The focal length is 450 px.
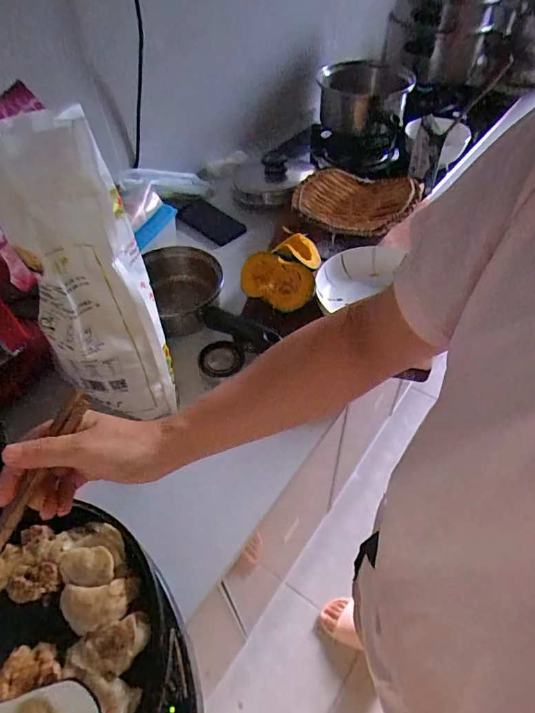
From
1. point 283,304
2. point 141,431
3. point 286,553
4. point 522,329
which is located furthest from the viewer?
point 286,553

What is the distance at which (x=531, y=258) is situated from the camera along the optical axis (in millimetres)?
203

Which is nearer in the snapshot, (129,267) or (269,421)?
(269,421)

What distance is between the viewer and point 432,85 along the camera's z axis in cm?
124.3

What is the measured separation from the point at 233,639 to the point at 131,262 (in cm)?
95.1

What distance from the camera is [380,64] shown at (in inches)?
44.04

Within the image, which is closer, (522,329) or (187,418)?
(522,329)

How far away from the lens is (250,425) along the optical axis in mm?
390

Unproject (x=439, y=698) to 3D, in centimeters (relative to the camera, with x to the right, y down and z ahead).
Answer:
(11.6, 23.0, 30.1)

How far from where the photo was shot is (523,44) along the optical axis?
134.1 centimetres

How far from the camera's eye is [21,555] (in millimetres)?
448

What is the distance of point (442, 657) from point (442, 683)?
0.02 m

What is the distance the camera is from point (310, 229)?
0.84 meters

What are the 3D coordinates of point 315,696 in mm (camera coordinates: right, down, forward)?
(117, 825, 1085)

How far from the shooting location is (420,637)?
0.31 metres

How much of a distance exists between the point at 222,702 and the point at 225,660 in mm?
80

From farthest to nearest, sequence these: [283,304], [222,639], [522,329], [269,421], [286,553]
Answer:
[286,553], [222,639], [283,304], [269,421], [522,329]

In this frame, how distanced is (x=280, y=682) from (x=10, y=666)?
2.936 feet

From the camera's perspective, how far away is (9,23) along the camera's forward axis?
2.291ft

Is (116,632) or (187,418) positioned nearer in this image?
(187,418)

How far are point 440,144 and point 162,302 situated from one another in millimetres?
668

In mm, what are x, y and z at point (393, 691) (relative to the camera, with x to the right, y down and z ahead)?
(104, 276, 368)

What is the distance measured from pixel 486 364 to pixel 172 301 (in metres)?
0.66
